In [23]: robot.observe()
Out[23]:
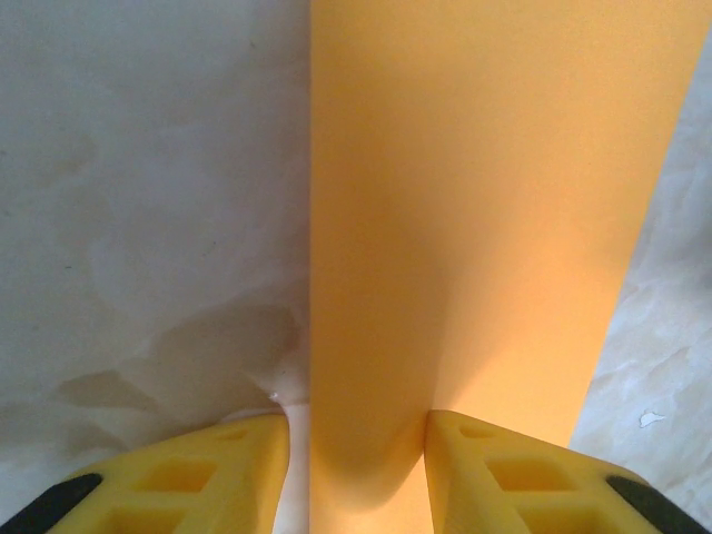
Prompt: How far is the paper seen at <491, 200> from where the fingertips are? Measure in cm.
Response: 5.6

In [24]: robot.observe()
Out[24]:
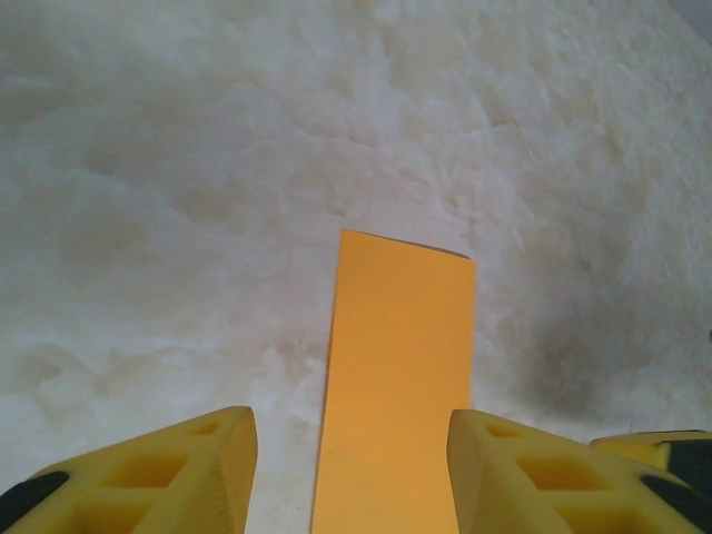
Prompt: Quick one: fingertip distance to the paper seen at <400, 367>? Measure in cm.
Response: 15.3

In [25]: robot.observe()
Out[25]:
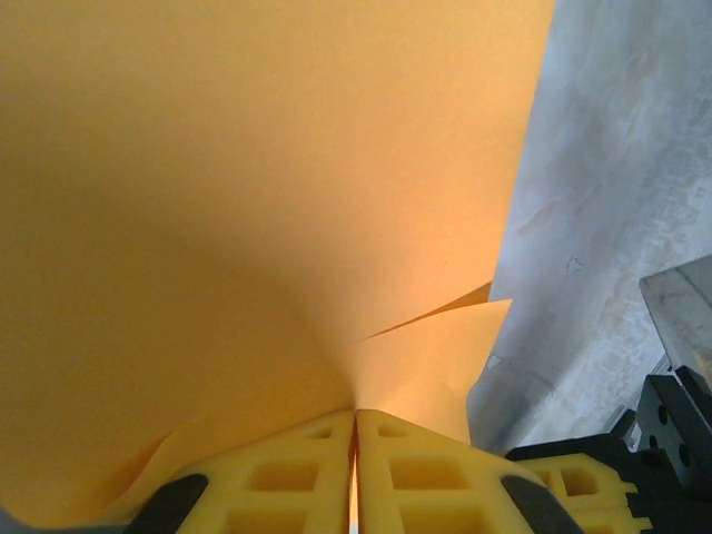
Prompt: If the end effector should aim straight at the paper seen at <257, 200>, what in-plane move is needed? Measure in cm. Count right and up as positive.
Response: (-1.3, +5.5)

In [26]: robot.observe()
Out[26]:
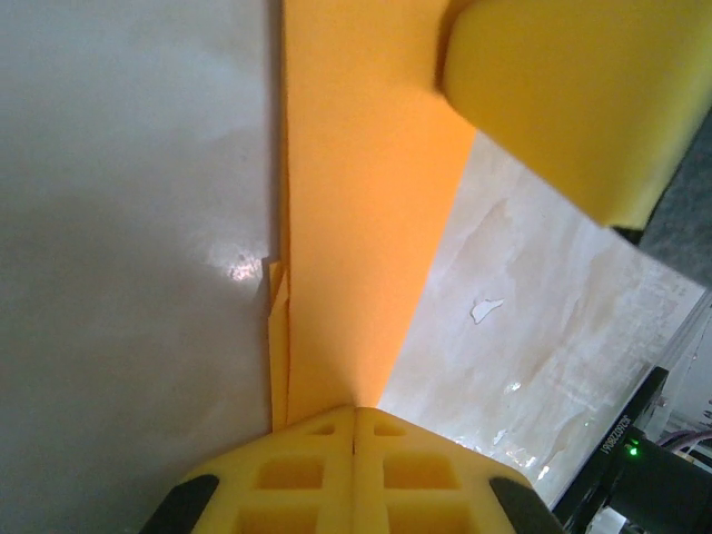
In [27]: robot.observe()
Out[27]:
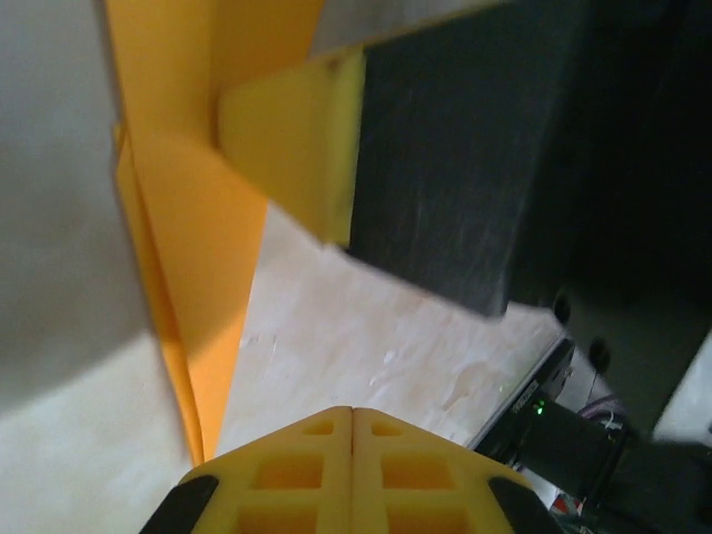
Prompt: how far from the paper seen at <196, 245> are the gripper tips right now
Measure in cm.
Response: 5.4

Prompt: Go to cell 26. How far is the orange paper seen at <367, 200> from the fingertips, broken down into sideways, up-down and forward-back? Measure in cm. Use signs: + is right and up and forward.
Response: (+0.2, +5.0, +0.2)

